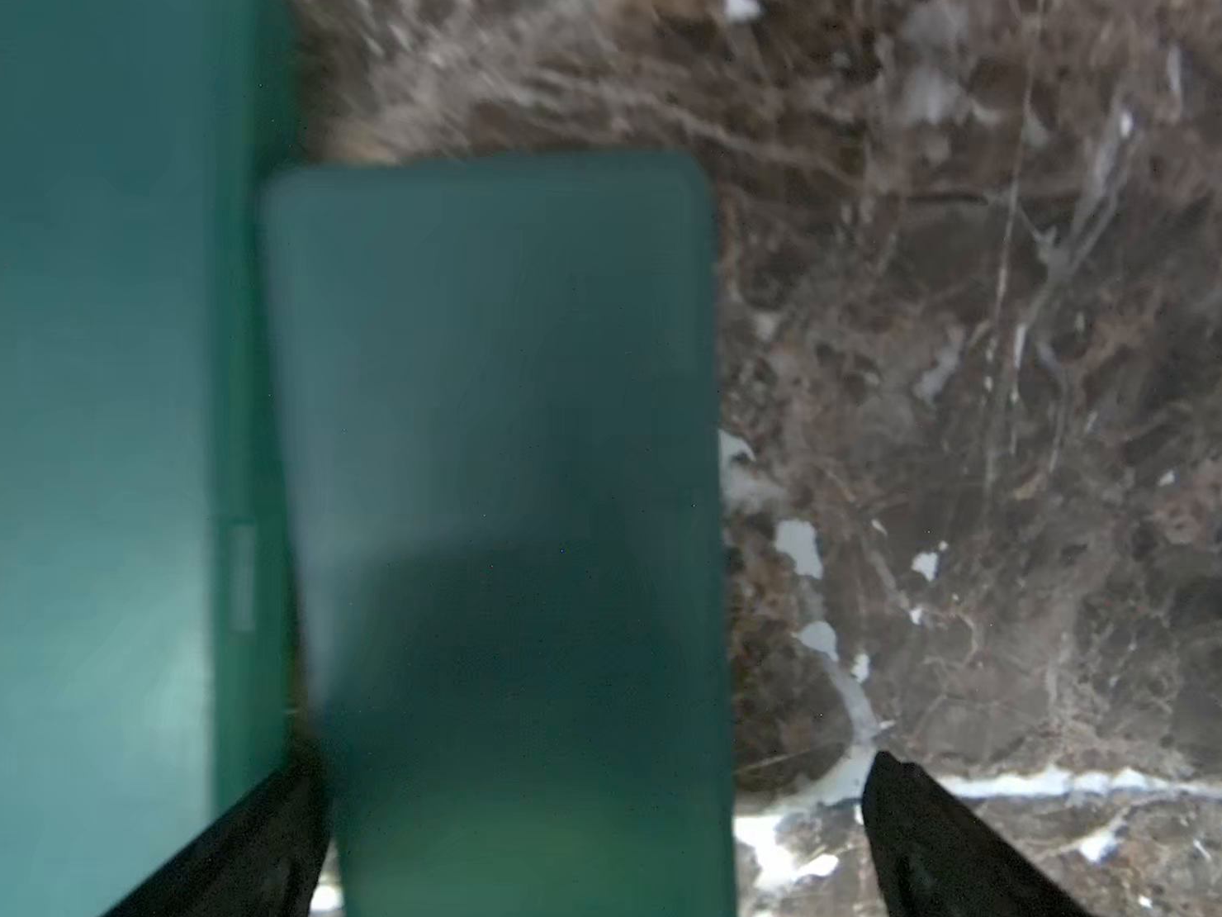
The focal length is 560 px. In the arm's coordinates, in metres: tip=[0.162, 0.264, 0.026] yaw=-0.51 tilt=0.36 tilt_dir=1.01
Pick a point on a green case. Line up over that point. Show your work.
Green case: at (403, 273)
Going straight down, the gripper lands at: (594, 780)
Gap right in the picture ≈ -0.027 m
Gap up in the picture ≈ 0.077 m
Picture right, in the arm's axes = (cos(yaw), sin(yaw)) = (cos(-0.51), sin(-0.51)) = (0.873, -0.488)
Picture up, in the arm's axes = (-sin(yaw), cos(yaw)) = (0.488, 0.873)
Move = gap right · picture right + gap up · picture up = -0.027 · (0.873, -0.488) + 0.077 · (0.488, 0.873) = (0.014, 0.080) m
New position = tip + move = (0.162, 0.264) + (0.014, 0.080) = (0.176, 0.344) m
Distance to move = √(0.014² + 0.080²) = 0.081 m
Lined up before moving (within 0.02 m)? 0.081 ≥ 0.02, so no
